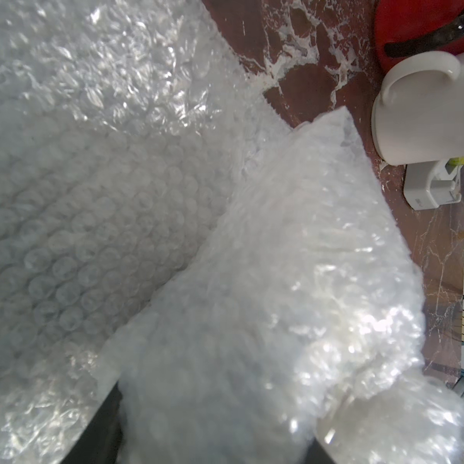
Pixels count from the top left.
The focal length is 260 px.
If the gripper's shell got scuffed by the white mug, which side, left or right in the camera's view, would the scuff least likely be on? left
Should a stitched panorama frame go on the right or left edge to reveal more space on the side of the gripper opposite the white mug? left
